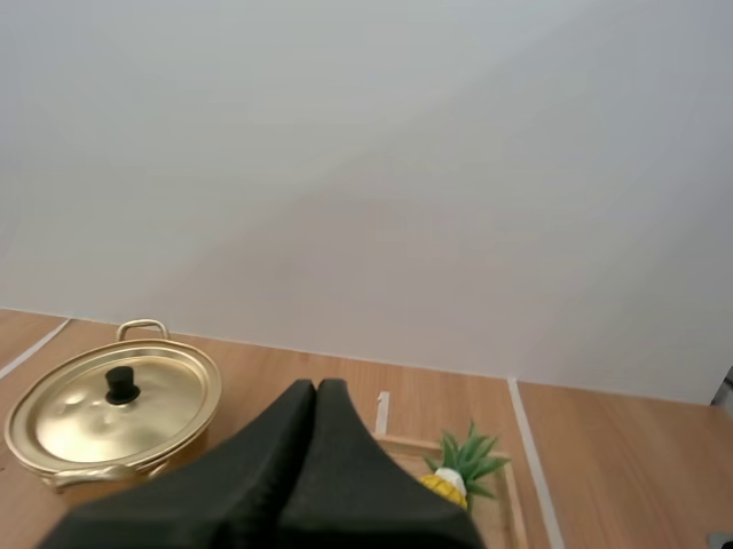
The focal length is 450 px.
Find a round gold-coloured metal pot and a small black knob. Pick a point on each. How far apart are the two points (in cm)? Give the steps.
Round gold-coloured metal pot: at (123, 412), depth ≈ 37.9 cm
Small black knob: at (120, 378), depth ≈ 38.1 cm
Offset across the image ≈ 2.9 cm
Depth offset = 38.1 - 37.9 = 0.2 cm
Distance = √(offset across the image² + depth offset²) = √(2.9² + 0.2²) = 2.9 cm
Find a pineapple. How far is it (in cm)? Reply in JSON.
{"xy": [454, 479], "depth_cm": 36.6}
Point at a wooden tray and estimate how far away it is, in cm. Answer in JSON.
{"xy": [497, 517], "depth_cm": 39.5}
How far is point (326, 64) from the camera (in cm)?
43.7
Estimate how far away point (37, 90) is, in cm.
48.0
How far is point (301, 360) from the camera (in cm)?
59.0
